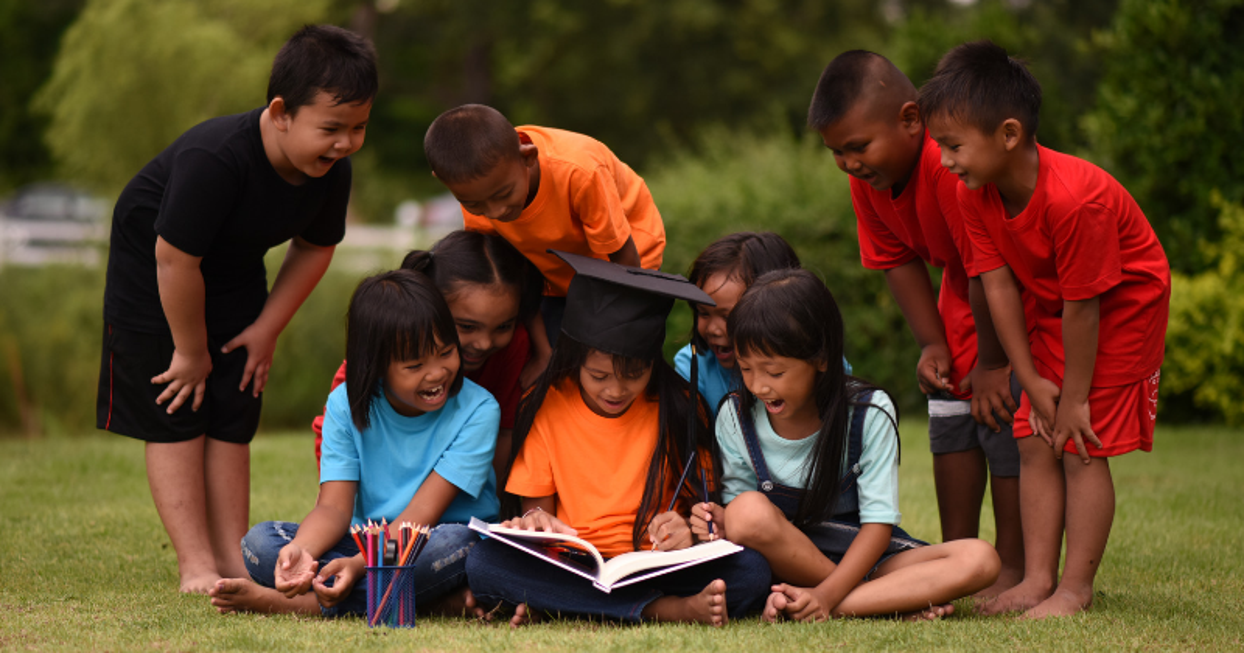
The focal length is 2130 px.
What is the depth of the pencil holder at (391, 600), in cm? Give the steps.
Edges: (391, 566), (391, 627)
True span ~ 16.7 cm
Apparent span = 627 - 566 = 61 px
Distance from the camera = focal length * true span / apparent span = 2130 * 16.7 / 61 = 583.1 cm
